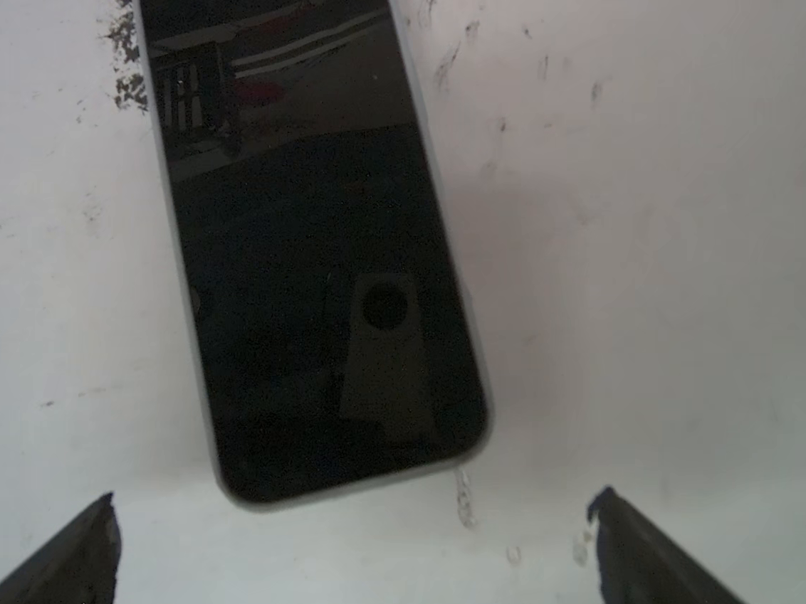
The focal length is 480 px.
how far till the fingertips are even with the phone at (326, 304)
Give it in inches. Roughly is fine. 2in
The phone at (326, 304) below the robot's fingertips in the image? no
